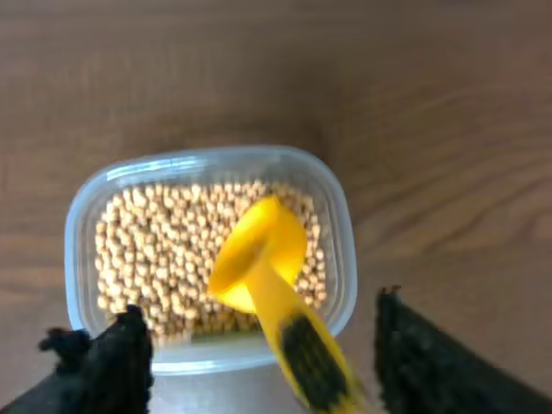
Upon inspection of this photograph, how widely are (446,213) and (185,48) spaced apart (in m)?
0.243

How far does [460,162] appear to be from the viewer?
299 millimetres

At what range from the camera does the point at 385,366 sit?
0.088 meters

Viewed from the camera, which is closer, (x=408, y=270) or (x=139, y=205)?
(x=139, y=205)

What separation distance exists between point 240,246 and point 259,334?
2.03 inches

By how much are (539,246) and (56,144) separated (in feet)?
1.243

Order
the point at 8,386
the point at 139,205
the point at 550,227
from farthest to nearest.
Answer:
1. the point at 550,227
2. the point at 8,386
3. the point at 139,205

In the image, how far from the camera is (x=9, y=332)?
0.856 ft

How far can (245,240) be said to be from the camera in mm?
216

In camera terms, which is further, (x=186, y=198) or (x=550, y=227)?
(x=550, y=227)

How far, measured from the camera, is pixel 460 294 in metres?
0.282

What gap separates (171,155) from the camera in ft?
0.707

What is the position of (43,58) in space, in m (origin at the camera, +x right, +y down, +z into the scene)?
(-0.191, -0.123, 0.291)

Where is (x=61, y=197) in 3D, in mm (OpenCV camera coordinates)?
(-166, -8, 276)

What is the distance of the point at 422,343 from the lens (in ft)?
0.244

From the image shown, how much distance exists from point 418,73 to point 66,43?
0.289 metres

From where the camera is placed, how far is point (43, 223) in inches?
10.74
